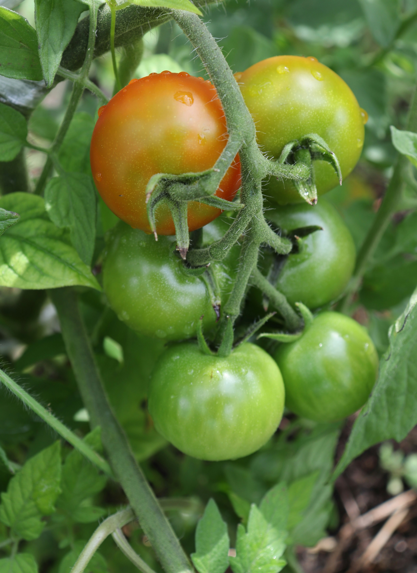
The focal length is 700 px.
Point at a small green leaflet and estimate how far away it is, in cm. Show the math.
Pixel: (81, 483)
Edge pixels: (77, 520), (96, 427)
Apparent size = sqrt((96 - 77)^2 + (520 - 427)^2) = 95 px
Physical size: about 4.3 cm
Depth = focal length * physical size / apparent size = 700 * 4.3 / 95 = 31.7 cm
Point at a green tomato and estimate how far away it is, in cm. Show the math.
Pixel: (303, 114)
Edge pixels: (268, 59), (343, 177)
Apparent size = sqrt((343 - 268)^2 + (177 - 59)^2) = 140 px
Physical size: about 5.8 cm
Depth = focal length * physical size / apparent size = 700 * 5.8 / 140 = 29.0 cm
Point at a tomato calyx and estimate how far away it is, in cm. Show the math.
Pixel: (307, 159)
Edge pixels: (306, 135), (313, 204)
Apparent size = sqrt((313 - 306)^2 + (204 - 135)^2) = 69 px
Physical size: about 2.8 cm
Depth = focal length * physical size / apparent size = 700 * 2.8 / 69 = 28.4 cm
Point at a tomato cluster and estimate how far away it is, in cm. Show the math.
Pixel: (188, 294)
Edge pixels: (208, 82), (257, 448)
Apparent size = sqrt((257 - 208)^2 + (448 - 82)^2) = 369 px
Physical size: about 15.6 cm
Depth = focal length * physical size / apparent size = 700 * 15.6 / 369 = 29.6 cm
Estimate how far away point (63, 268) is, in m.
0.296
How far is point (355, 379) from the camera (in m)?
0.313
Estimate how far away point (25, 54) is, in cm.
27.5
